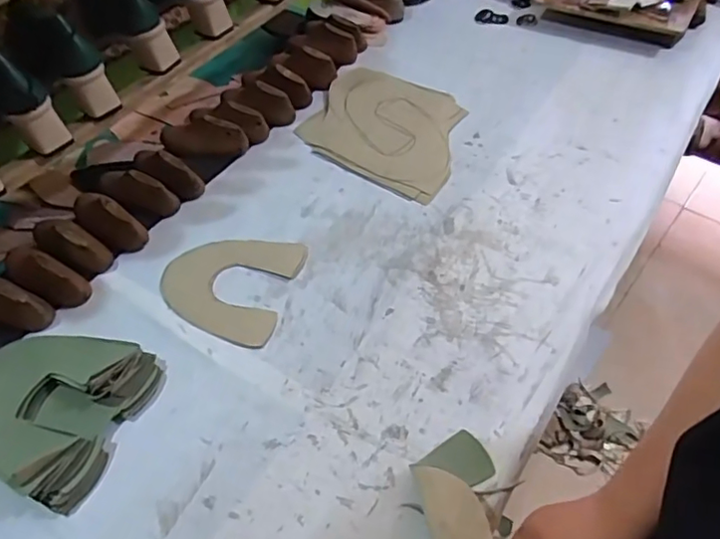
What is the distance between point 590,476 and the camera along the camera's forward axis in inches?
50.09

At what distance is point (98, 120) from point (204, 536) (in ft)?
1.845

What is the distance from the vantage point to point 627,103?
853mm

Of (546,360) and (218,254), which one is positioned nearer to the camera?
(546,360)

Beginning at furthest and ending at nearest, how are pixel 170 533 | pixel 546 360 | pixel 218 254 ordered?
pixel 218 254
pixel 546 360
pixel 170 533

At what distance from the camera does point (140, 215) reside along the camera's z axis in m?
0.798

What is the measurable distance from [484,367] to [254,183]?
430mm

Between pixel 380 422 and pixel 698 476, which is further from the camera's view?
pixel 380 422

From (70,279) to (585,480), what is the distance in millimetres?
1138

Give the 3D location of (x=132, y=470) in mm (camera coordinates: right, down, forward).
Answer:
(-231, 206, 586)

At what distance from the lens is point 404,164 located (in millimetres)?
814

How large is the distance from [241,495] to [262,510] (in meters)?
0.026

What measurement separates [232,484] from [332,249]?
31.2 cm

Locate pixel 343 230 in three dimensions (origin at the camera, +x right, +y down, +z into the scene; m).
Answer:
(-0.022, -0.053, 0.760)

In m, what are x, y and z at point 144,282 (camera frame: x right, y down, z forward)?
(-0.273, 0.017, 0.730)

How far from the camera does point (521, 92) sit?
89.1cm

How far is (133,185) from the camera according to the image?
0.784m

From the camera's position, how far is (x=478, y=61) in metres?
0.952

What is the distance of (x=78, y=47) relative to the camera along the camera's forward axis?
73.7cm

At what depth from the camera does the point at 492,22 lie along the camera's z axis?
104.0 centimetres

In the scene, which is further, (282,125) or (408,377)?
(282,125)

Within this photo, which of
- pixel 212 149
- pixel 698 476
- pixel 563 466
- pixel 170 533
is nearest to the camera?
pixel 698 476

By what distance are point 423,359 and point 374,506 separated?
16.8cm
